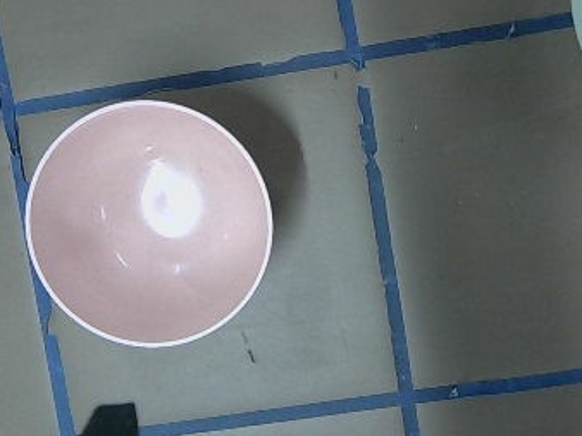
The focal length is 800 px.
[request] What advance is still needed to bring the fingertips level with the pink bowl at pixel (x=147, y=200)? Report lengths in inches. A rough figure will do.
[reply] 15
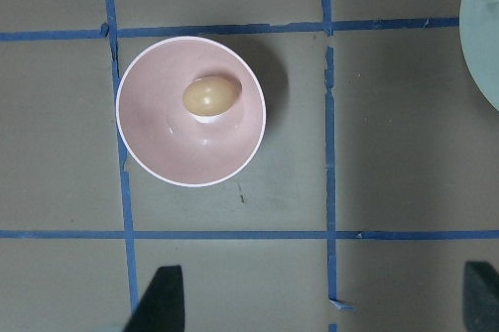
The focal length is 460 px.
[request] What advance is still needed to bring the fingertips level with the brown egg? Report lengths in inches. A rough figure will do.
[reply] 13
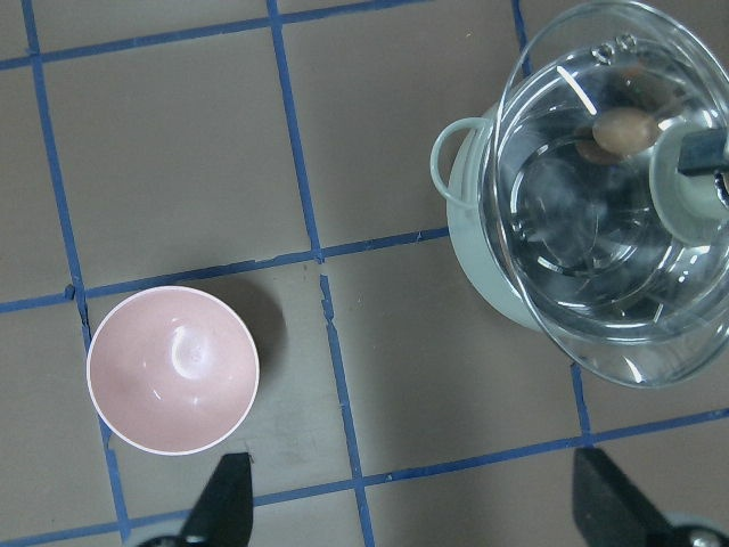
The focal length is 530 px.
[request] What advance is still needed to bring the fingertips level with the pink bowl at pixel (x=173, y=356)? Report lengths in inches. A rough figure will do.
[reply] 14
